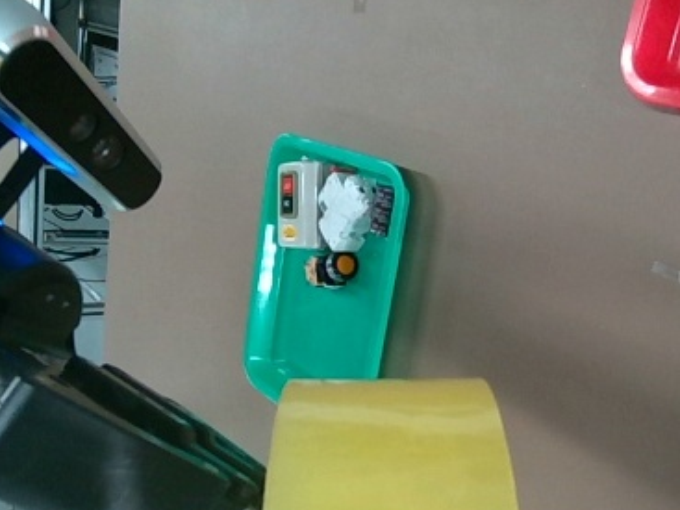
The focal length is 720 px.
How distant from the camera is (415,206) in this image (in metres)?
0.757

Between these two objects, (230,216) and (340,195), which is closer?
(340,195)

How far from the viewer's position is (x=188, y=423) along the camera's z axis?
0.235 m

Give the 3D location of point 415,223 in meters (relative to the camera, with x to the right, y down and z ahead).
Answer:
(0.081, -0.032, 0.757)

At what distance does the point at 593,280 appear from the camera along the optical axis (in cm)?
58.1

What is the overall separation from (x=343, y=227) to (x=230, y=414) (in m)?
0.435

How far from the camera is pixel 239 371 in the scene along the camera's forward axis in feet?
3.490

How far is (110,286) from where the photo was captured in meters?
1.476

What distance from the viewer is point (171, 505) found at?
22.0 centimetres

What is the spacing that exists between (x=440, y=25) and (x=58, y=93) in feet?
1.910

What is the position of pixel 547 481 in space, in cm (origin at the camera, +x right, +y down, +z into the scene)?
(18.7, 20.4, 61.5)

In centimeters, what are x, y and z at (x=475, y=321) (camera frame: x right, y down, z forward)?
(13.2, 6.5, 68.9)

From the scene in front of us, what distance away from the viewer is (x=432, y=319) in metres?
0.738

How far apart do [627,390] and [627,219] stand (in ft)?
0.453

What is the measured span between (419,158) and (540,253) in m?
0.185

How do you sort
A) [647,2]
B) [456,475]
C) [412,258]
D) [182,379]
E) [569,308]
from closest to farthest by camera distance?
[456,475] → [647,2] → [569,308] → [412,258] → [182,379]

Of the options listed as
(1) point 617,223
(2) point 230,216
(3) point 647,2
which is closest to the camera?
(3) point 647,2

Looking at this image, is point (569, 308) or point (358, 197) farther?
point (358, 197)

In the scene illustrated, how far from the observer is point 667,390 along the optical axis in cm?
52.4

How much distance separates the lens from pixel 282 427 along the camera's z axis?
0.175m

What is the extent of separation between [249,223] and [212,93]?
0.214 m

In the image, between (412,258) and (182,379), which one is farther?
(182,379)

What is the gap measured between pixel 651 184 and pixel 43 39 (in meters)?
0.466
